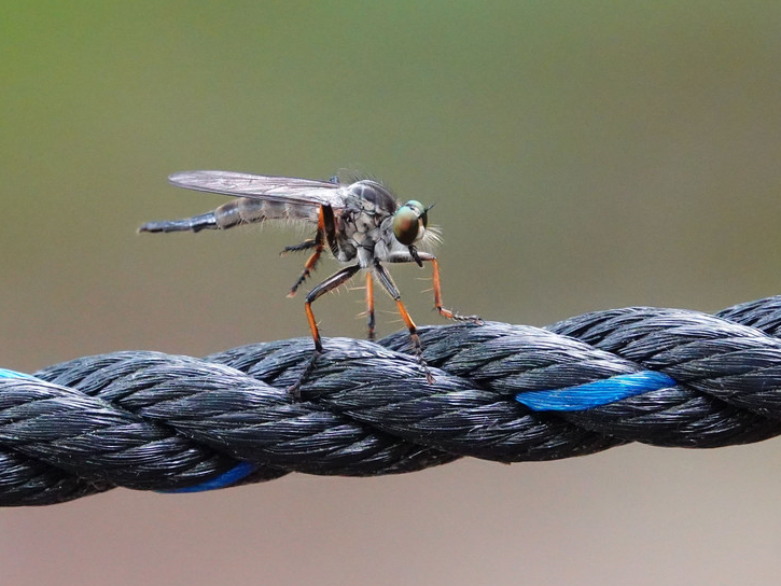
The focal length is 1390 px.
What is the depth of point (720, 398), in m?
0.053
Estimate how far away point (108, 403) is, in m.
0.055
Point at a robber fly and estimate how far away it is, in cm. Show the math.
Pixel: (337, 227)
Edge pixels: (169, 178), (475, 317)
Apparent size = √((475 − 169)² + (317 − 178)²) = 336 px
Actual size ≈ 1.7 cm
Distance from the camera = focal length × actual size ÷ apparent size = 1390 × 1.7 ÷ 336 = 7.0 cm
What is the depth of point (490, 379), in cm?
5.4
